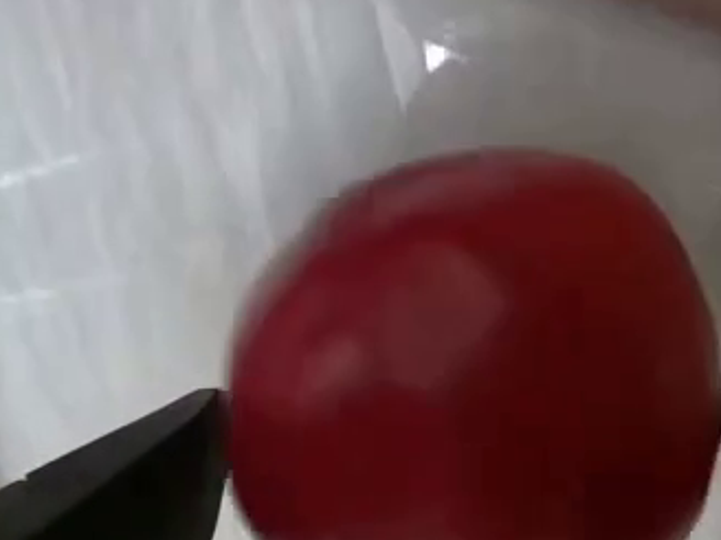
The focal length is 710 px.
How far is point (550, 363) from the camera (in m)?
0.086
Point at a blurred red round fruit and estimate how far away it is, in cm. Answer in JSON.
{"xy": [475, 405], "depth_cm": 8.5}
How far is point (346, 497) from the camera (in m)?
0.090
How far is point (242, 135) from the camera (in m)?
0.142
